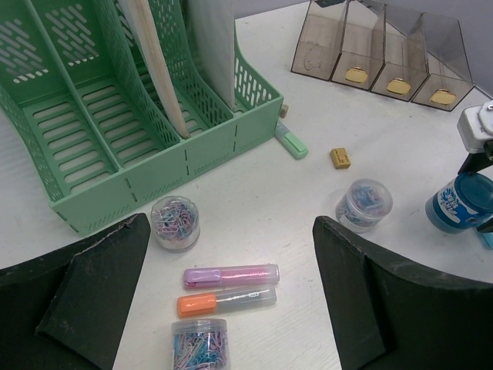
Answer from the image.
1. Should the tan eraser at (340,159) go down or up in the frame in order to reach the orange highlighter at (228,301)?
down
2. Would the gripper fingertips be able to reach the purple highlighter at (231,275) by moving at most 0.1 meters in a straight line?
no
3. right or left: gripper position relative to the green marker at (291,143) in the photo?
left
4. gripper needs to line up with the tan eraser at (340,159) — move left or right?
right
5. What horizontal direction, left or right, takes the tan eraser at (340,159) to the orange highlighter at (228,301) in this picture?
left
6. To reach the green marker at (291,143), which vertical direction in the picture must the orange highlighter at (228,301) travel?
up
